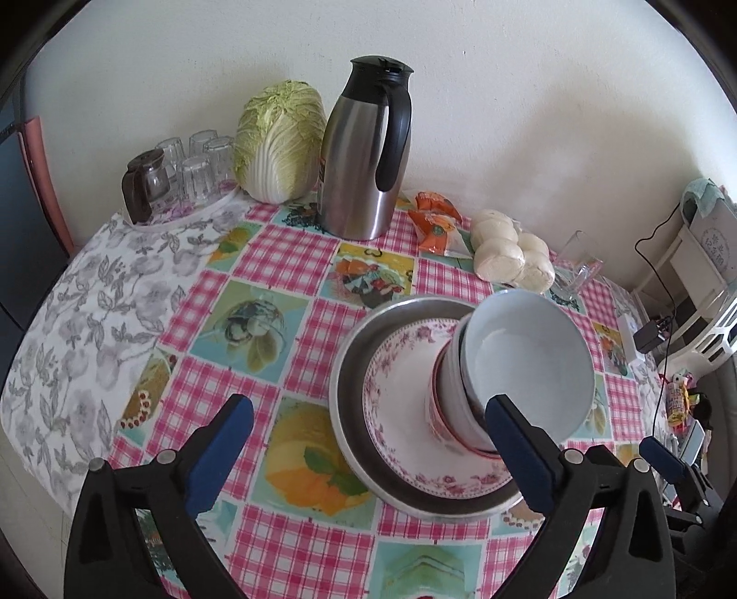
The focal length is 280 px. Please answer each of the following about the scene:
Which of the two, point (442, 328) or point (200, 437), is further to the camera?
point (442, 328)

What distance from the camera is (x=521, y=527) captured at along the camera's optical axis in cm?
21.4

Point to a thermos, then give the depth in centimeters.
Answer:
(366, 152), 31.9 centimeters

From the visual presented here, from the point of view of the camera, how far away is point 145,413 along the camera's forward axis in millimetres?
223

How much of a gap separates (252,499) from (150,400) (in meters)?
0.154

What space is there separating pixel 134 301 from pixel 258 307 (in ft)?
0.638

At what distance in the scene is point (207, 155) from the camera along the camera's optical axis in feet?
1.204

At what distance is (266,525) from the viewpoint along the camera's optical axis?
0.191 meters

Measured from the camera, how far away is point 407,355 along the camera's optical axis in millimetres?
283

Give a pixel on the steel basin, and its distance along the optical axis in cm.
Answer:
(353, 369), 24.4 cm

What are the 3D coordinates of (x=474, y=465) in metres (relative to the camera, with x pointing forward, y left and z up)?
(0.222, -0.099, -0.138)

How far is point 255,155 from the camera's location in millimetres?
345

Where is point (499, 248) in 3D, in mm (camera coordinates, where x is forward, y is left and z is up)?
(371, -192, 100)

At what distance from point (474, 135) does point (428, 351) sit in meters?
0.422

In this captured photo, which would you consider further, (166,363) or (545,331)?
(166,363)

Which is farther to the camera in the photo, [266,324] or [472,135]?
[472,135]

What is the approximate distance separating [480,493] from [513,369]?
0.107 metres

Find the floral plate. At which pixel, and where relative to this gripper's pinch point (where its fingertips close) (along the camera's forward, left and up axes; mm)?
(406, 383), offset (140, -38, -30)

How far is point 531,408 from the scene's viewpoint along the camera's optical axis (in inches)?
6.51

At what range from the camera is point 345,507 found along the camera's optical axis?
0.711 feet
